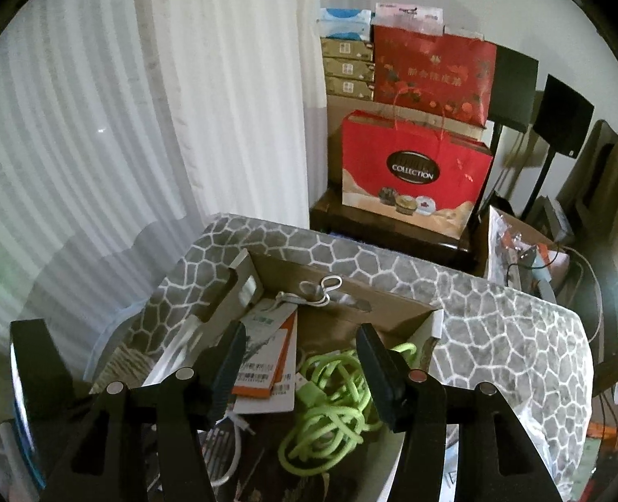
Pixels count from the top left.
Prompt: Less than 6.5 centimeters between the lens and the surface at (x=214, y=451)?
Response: no

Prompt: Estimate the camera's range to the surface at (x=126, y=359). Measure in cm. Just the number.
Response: 21.0

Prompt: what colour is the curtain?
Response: white

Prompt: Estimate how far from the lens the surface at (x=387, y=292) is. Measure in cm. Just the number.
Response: 18.9

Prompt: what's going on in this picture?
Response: a black gripper is held over an open cardboard box of cables and papers on a patterned surface, with a curtain, gift bags and stacked boxes behind it.

